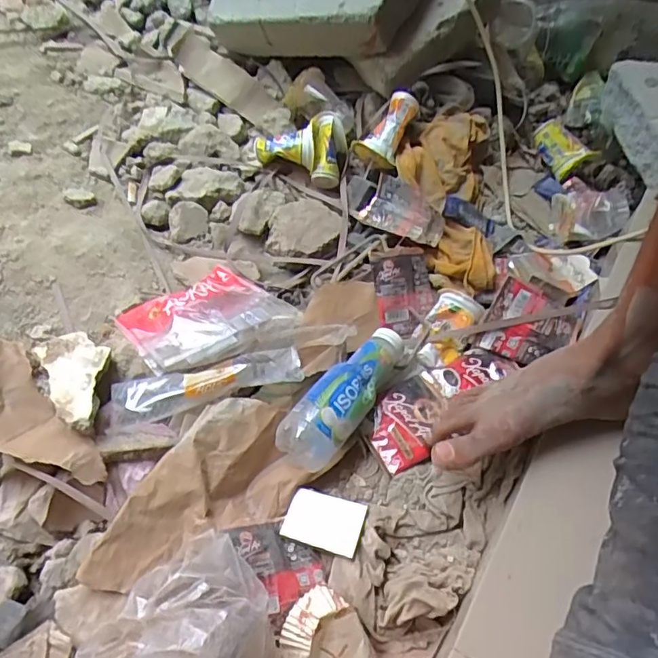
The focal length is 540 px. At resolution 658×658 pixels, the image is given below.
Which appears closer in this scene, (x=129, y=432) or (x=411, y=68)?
(x=129, y=432)

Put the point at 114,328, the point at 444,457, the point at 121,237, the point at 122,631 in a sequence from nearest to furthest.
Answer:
1. the point at 122,631
2. the point at 444,457
3. the point at 114,328
4. the point at 121,237

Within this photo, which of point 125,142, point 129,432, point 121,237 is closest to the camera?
point 129,432

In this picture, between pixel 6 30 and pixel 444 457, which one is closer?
pixel 444 457

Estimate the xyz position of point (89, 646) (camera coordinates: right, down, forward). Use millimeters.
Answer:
(-183, 244, 415)

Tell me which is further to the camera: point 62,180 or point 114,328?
point 62,180

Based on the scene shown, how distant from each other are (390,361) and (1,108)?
630mm

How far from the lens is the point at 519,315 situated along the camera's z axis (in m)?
0.639

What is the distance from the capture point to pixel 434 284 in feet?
2.304

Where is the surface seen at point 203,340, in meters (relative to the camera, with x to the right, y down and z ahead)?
(-0.131, 0.012, 0.568)

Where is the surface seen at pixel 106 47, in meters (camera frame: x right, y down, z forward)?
(-0.333, -0.422, 0.811)

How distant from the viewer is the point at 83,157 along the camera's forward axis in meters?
0.726

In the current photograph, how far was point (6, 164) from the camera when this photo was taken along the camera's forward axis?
699 millimetres

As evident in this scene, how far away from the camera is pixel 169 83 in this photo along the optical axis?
0.801m

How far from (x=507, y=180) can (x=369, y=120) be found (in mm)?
229

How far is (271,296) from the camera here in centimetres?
63.3

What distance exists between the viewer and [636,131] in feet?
2.391

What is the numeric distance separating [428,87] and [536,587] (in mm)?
646

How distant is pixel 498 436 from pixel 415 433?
0.369 ft

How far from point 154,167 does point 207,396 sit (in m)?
0.366

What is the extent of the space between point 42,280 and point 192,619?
40.6cm

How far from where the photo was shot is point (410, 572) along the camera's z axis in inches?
19.85

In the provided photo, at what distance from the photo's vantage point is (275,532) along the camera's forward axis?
1.721 feet
